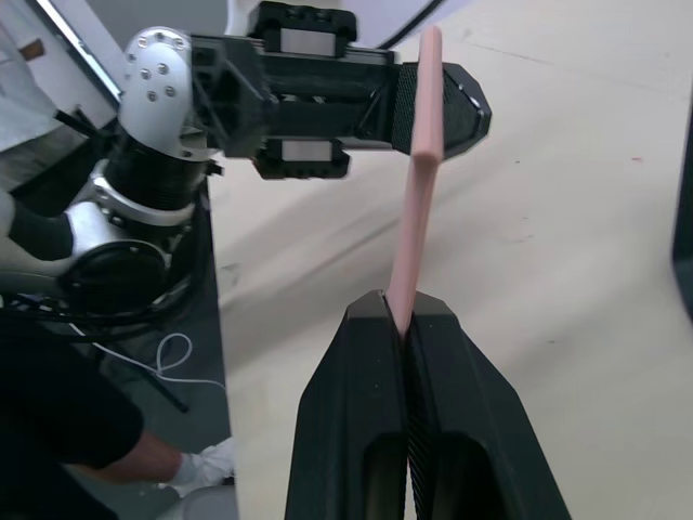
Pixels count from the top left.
far object the spot at <25, 235> vs the spot at <314, 36>: The spot at <25, 235>
the spot at <192, 148> depth from viewpoint: 24cm
viewer distance to the spot at <115, 221>: 27cm
the spot at <396, 347> distance from lens: 7cm
the spot at <264, 326> distance from viewpoint: 33cm
the spot at <418, 224> z-depth: 7cm
Distance (the spot at <192, 148>, the spot at <264, 326>): 14cm
the spot at <396, 347> / the spot at <418, 224> distance: 2cm
